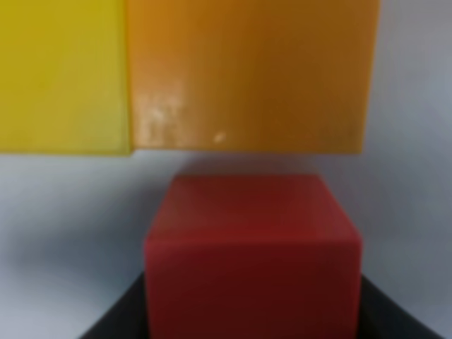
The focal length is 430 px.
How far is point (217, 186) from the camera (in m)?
0.106
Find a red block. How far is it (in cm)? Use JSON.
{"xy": [253, 254], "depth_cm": 8.3}
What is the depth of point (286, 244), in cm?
8.2
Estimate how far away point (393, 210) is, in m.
0.112
